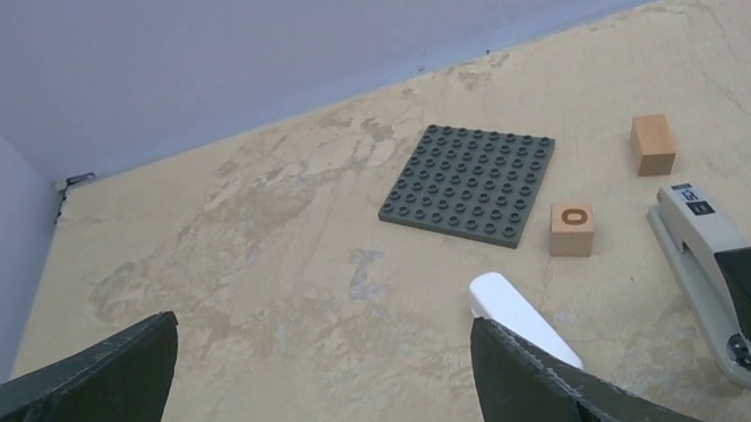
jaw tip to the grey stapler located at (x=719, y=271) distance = 291mm
